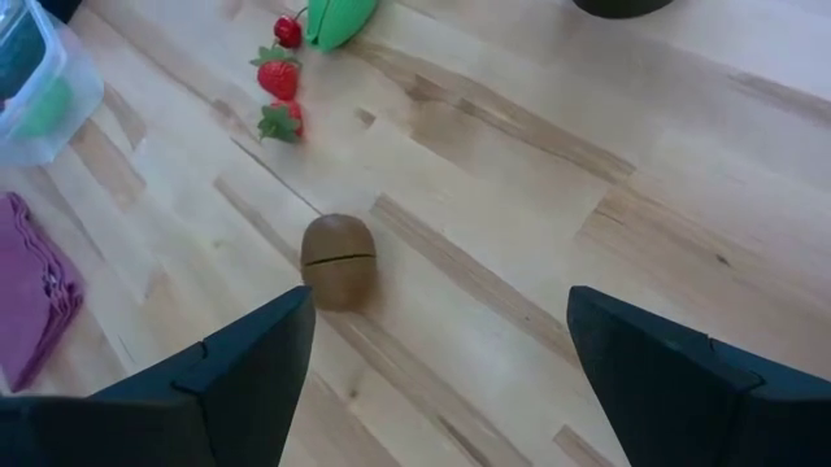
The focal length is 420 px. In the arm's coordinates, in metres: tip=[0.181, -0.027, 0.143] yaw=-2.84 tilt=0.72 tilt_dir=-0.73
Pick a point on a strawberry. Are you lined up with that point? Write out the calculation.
Strawberry: pixel (281, 123)
Where the gripper would land if lowered straight down: (541, 320)
Gap right in the picture ≈ -0.183 m
Gap up in the picture ≈ 0.152 m
Picture right, in the arm's axes = (cos(yaw), sin(yaw)) = (cos(-2.84), sin(-2.84)) = (-0.955, -0.297)
Picture up, in the arm's axes = (-sin(yaw), cos(yaw)) = (0.297, -0.955)
Move = gap right × picture right + gap up × picture up = -0.183 × (-0.955, -0.297) + 0.152 × (0.297, -0.955) = (0.220, -0.091) m
Target = tip + move = (0.181, -0.027) + (0.220, -0.091) = (0.401, -0.118) m
Length of the move = √(0.220² + (-0.091)²) = 0.238 m
Lined up (within 0.02 m)? 0.238 ≥ 0.02, so no
